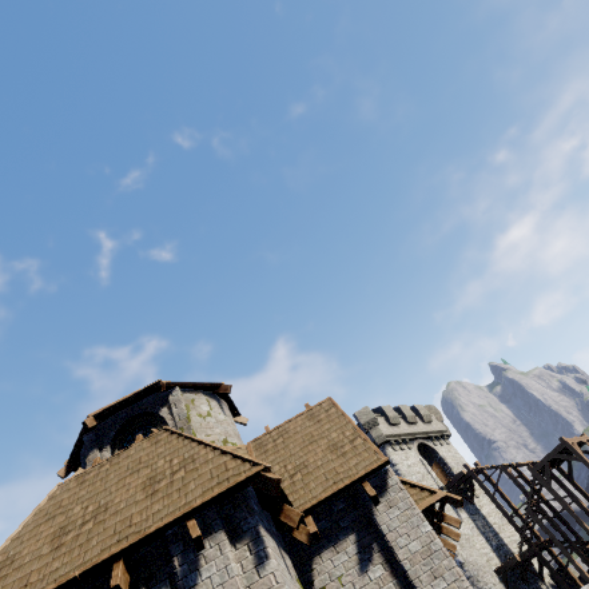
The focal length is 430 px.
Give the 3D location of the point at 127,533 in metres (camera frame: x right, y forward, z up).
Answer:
(-3.03, 7.60, -4.46)

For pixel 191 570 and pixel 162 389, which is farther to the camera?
pixel 162 389

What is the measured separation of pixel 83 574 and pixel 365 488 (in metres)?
5.94

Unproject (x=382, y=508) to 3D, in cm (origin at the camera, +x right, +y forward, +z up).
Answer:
(196, 1003, -508)

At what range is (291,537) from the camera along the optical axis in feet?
33.2

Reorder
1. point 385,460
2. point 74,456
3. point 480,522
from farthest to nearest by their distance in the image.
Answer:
point 480,522, point 74,456, point 385,460

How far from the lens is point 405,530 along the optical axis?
31.7 feet

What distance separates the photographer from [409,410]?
134 ft

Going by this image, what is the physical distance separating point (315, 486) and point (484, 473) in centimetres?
3088

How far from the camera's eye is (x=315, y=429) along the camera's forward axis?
41.8 ft

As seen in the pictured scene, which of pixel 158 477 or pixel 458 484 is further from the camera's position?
pixel 458 484

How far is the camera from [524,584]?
1217 inches

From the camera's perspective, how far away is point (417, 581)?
9041 millimetres

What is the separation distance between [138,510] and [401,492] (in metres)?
5.85

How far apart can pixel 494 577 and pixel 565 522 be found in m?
6.48

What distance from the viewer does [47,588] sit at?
704 cm

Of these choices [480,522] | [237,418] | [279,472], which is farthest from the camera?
[480,522]

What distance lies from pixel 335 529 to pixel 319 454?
1874mm

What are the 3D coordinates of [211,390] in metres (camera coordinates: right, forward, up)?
(-3.06, 15.38, -3.80)

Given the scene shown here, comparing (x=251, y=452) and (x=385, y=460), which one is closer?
(x=385, y=460)

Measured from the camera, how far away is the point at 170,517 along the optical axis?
24.5 ft

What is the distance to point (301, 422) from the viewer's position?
13303 mm

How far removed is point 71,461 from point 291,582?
979cm
